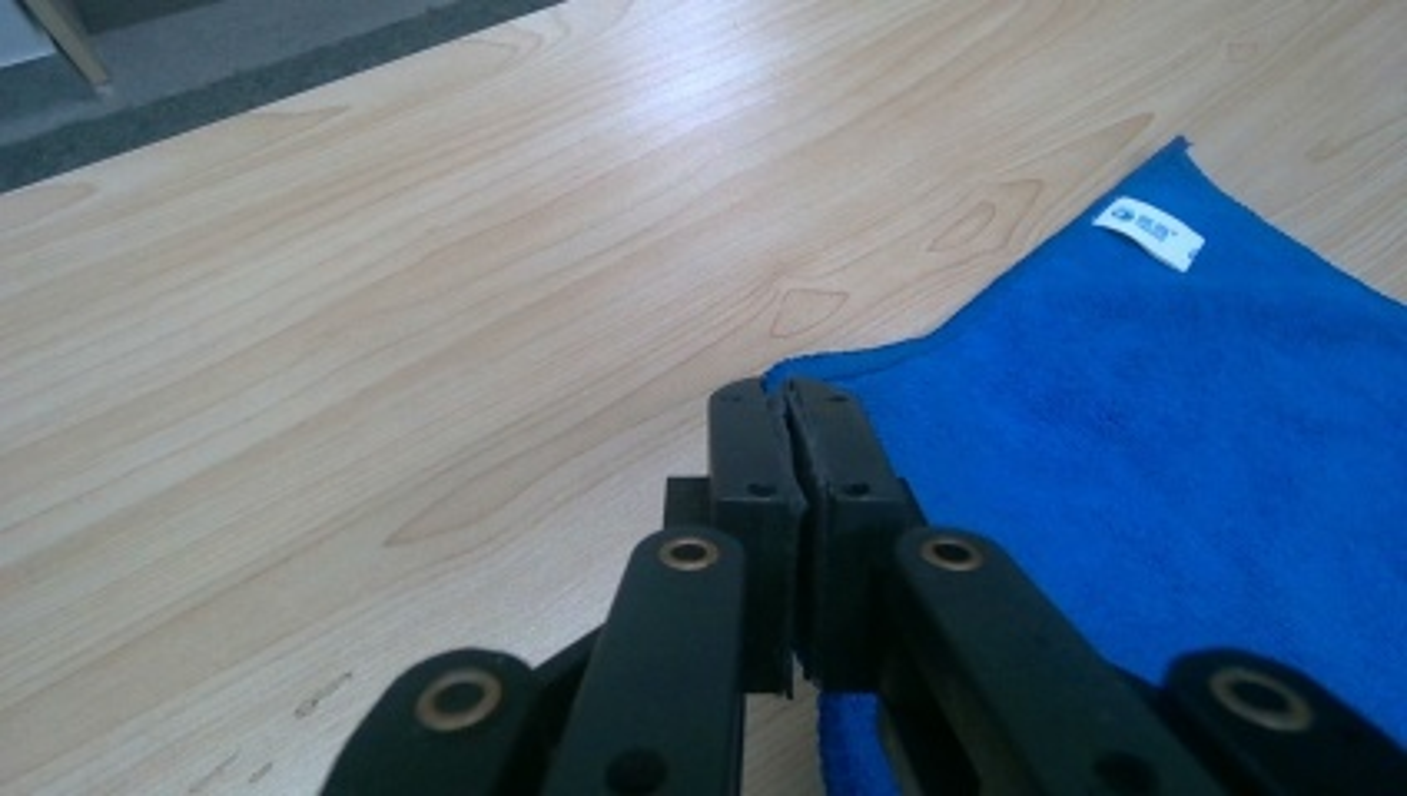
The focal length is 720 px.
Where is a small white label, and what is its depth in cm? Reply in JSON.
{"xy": [1149, 233], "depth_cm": 25.7}
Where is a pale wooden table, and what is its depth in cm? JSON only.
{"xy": [413, 300], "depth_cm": 22.6}
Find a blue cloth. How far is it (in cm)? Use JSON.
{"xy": [1163, 449], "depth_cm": 21.4}
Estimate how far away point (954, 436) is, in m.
0.211
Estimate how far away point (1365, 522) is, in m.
0.205
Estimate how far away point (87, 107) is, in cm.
106.4
